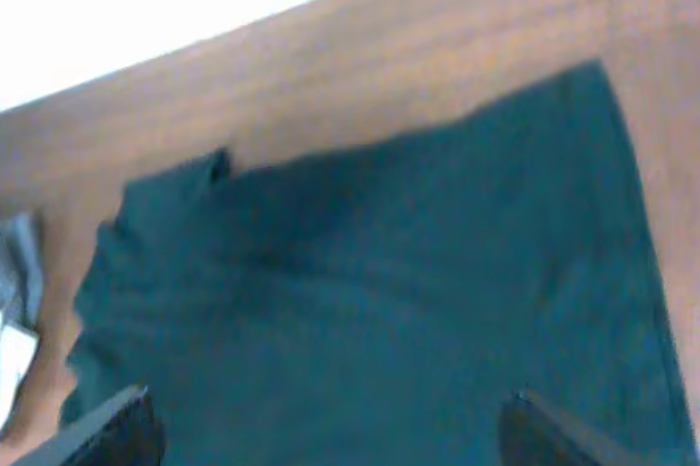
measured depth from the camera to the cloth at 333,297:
44cm
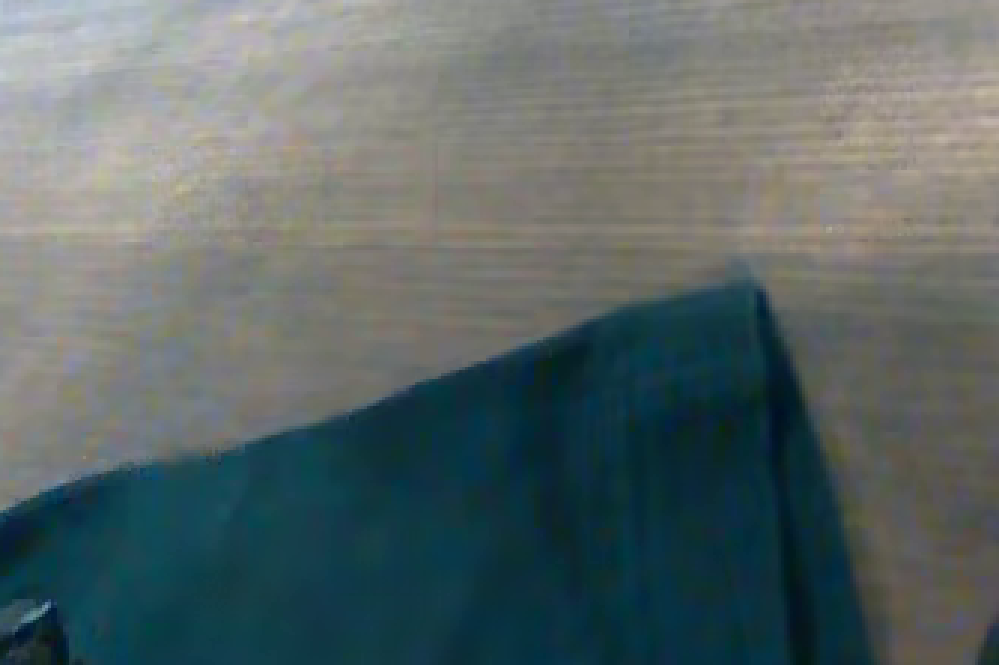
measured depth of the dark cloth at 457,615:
15cm
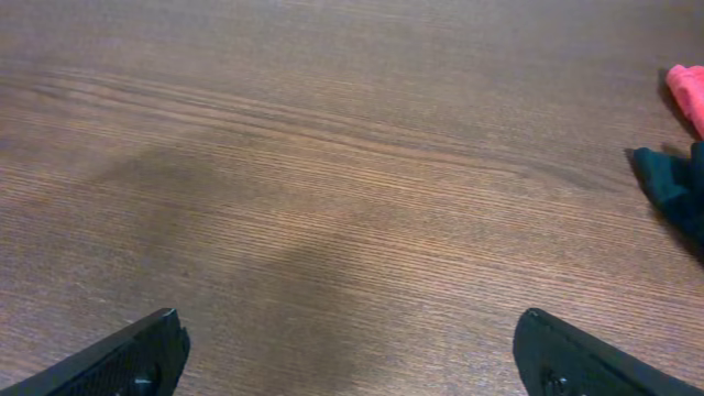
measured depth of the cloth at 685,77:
29cm
